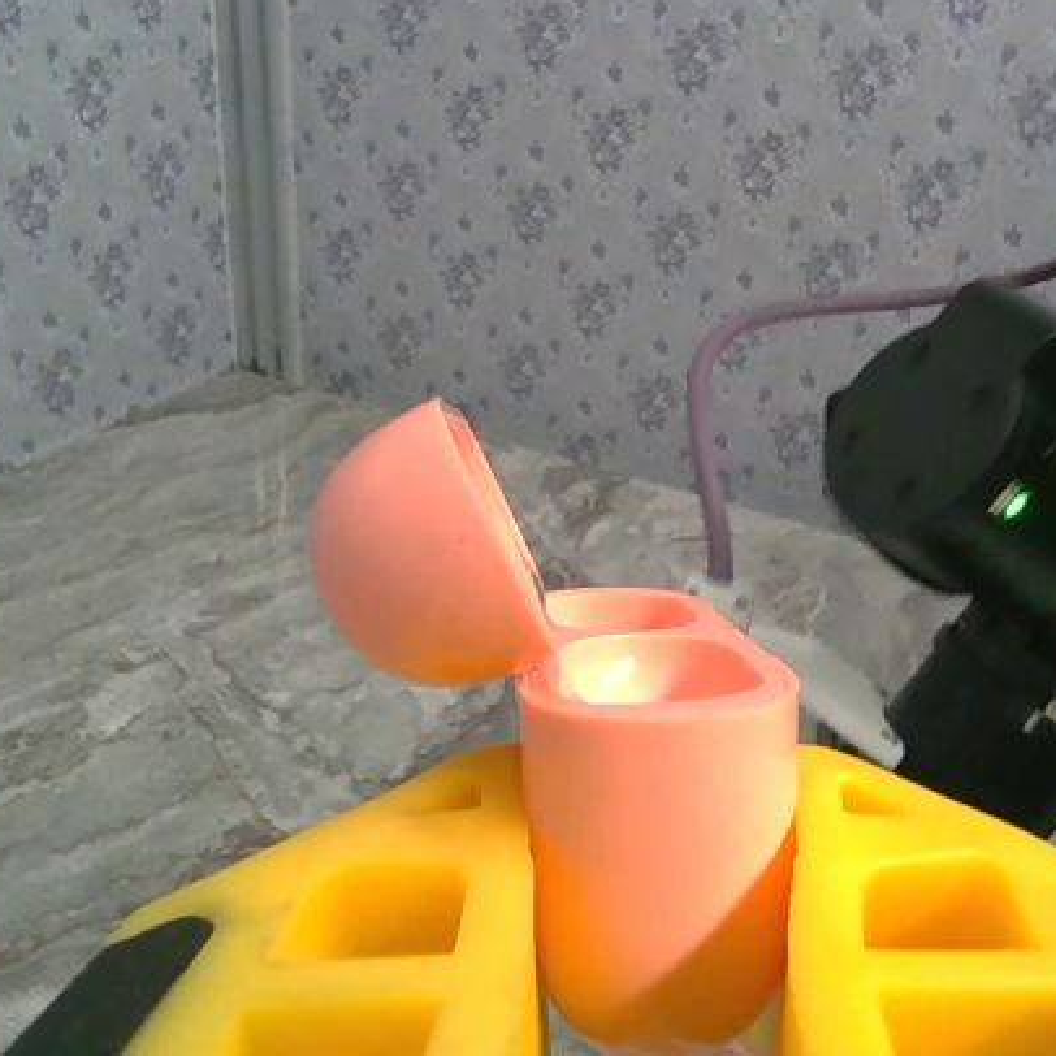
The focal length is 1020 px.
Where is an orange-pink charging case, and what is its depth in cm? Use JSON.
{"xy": [656, 716], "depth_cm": 6.9}
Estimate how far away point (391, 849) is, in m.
0.071
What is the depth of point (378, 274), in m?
0.858
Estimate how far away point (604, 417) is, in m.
0.830
